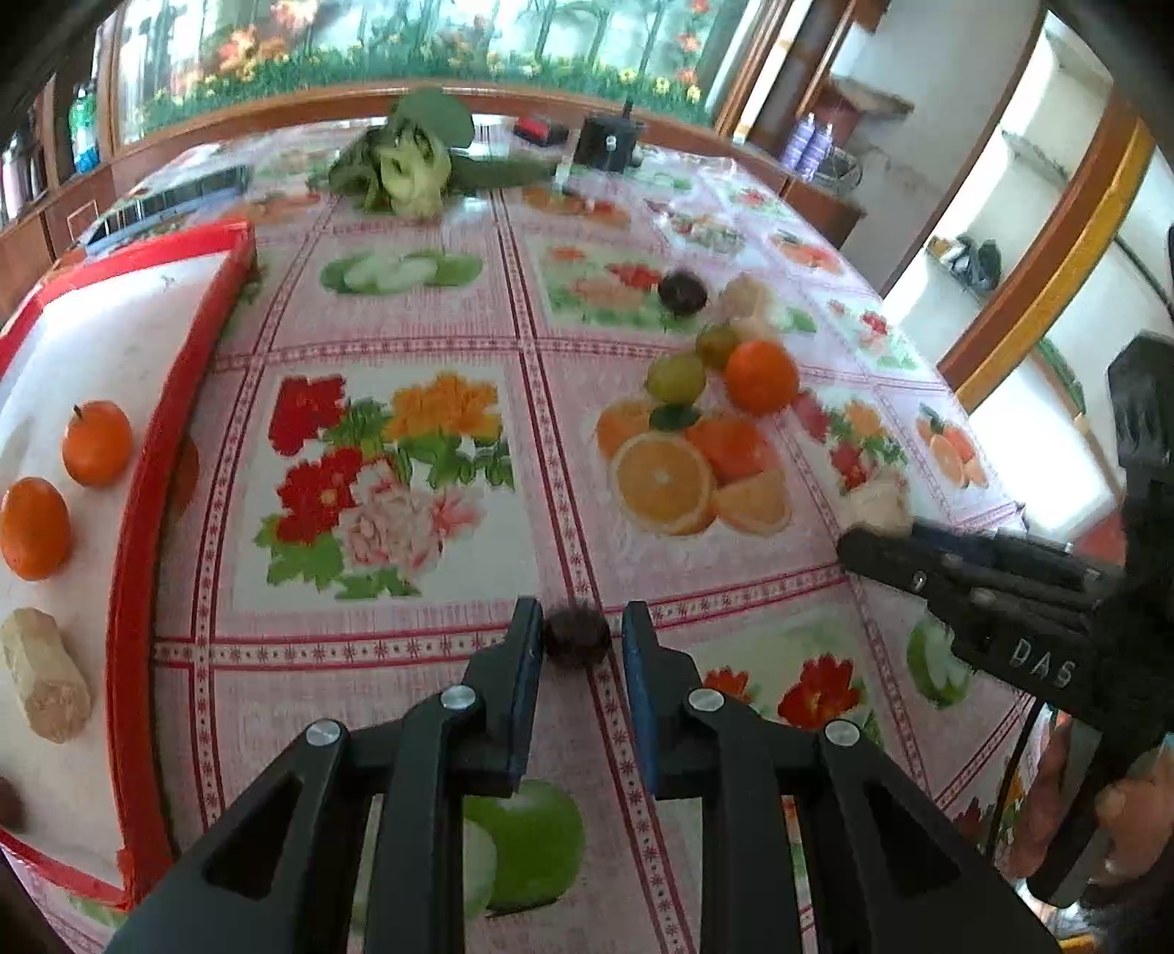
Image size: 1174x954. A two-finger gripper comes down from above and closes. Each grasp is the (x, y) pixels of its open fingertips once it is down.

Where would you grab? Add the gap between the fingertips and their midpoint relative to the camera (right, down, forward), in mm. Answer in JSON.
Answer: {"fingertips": [[657, 349], [702, 431]], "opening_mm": 51, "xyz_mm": [43, -49, 195]}

